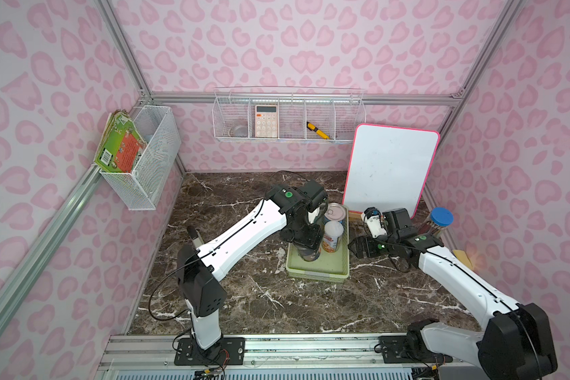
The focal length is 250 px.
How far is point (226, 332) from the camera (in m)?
0.788
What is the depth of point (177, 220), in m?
1.060
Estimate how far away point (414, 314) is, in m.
0.814
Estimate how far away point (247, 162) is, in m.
1.244
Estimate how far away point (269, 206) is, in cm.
52.2
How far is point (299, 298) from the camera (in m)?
0.851
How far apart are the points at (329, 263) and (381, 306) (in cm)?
21.8
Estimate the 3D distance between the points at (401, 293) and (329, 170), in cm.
62.5
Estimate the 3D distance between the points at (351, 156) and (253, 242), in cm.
56.5
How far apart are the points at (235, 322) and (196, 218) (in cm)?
45.9
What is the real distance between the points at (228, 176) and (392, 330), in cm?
91.1
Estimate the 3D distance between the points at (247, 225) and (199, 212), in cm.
66.2
